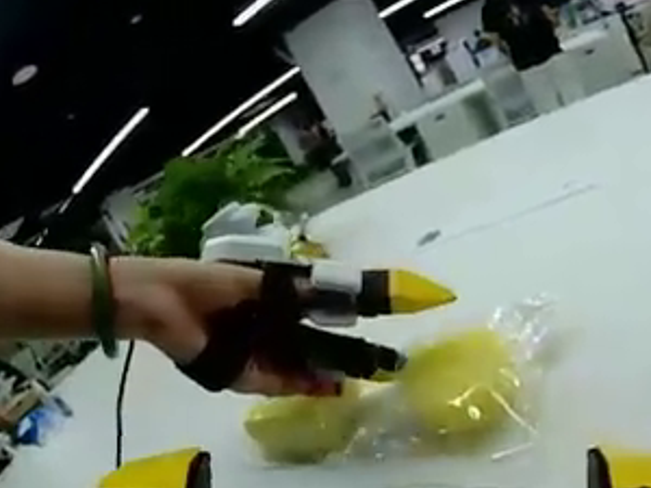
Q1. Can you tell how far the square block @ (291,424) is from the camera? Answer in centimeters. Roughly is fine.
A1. 34 cm

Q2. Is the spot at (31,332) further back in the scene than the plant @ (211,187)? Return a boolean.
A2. false

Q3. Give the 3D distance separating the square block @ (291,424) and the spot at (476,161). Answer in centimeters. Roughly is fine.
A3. 80 cm

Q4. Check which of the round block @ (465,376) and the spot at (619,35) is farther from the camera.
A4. the spot at (619,35)

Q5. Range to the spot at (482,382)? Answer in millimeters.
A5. 255 mm

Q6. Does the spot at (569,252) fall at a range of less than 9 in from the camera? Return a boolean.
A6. false

